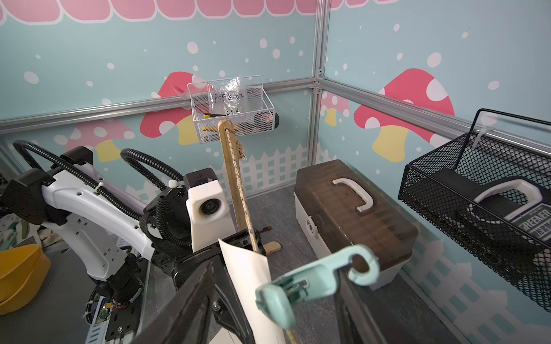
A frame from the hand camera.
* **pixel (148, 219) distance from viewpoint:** 27.0 cm
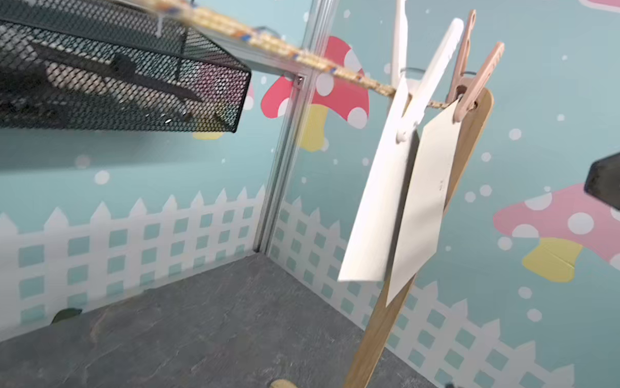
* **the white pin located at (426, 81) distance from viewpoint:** 19.1 cm
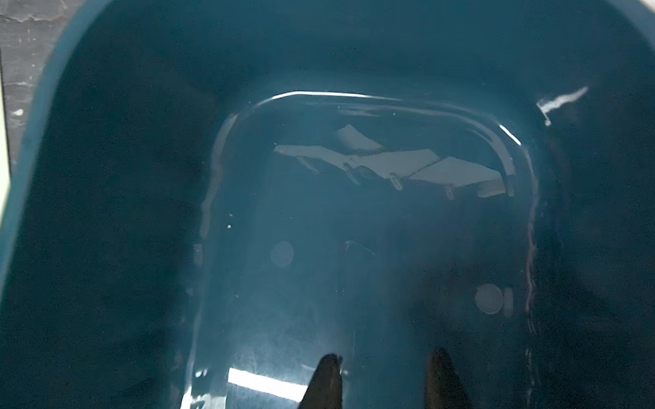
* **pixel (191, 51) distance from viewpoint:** 12.3 cm
